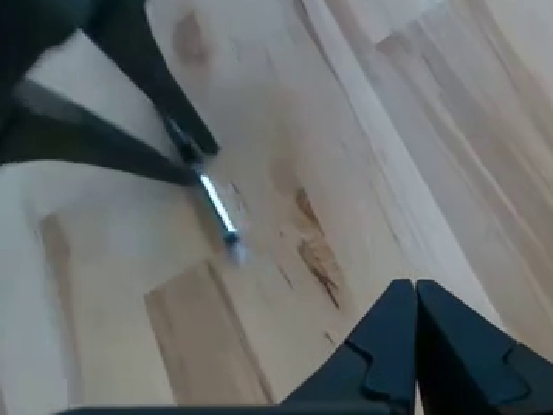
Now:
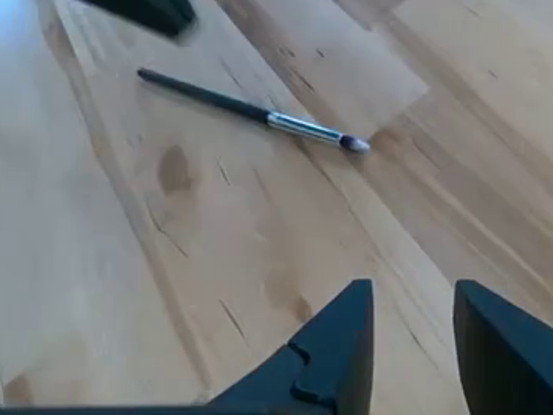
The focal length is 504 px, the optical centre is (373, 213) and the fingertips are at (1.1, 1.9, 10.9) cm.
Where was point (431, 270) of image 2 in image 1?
[417, 181]
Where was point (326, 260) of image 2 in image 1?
[328, 158]
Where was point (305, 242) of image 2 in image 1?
[309, 134]
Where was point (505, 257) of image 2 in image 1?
[483, 180]
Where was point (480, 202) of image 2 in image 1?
[472, 124]
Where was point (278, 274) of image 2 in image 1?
[282, 162]
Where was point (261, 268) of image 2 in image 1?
[267, 154]
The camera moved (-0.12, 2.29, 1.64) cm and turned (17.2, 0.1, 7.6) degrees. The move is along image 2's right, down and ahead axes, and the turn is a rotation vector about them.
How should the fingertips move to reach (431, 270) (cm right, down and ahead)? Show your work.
Same point in image 1: (417, 181)
Lens distortion: small
Corrected for the turn = (417, 181) rotated by (-17.2, -0.1, -7.6) degrees = (423, 328)
Disparity in y = 328 - 270 = 58 px
Pixels from centre = 328 - 213 = 115 px
Depth = (focal length × move down - pixels from centre × move ahead) / disparity = (504 × 2.29 - 115 × 1.64) / 58 = (1154.16 - 188.6) / 58 = 965.56 / 58 = 16.6 cm
Right of the camera = (x - centre x) × depth / focal length = (431 - 373) × 16.6 / 504 = 1.9 cm
Down from the camera = (y - centre y) × depth / focal length = (270 - 213) × 16.6 / 504 = 1.9 cm
From the fingertips = (right, down, depth) - fingertips = (1.9, 1.9, 16.6) - (1.1, 1.9, 10.9) = (0.8, 0.0, 5.7) cm
Between the fingers? no
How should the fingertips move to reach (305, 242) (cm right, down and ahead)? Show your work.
Same point in image 1: (309, 134)
Lens distortion: small
Corrected for the turn = (309, 134) rotated by (-17.2, -0.1, -7.6) degrees = (308, 295)
Disparity in y = 295 - 242 = 53 px
Pixels from centre = 295 - 213 = 82 px
Depth = (focal length × move down - pixels from centre × move ahead) / disparity = (504 × 2.29 - 82 × 1.64) / 53 = (1154.16 - 134.48) / 53 = 1019.68 / 53 = 19.2 cm
Right of the camera = (x - centre x) × depth / focal length = (305 - 373) × 19.2 / 504 = -2.6 cm
Down from the camera = (y - centre y) × depth / focal length = (242 - 213) × 19.2 / 504 = 1.1 cm
From the fingertips = (right, down, depth) - fingertips = (-2.6, 1.1, 19.2) - (1.1, 1.9, 10.9) = (-3.7, -0.8, 8.3) cm
Between the fingers? no
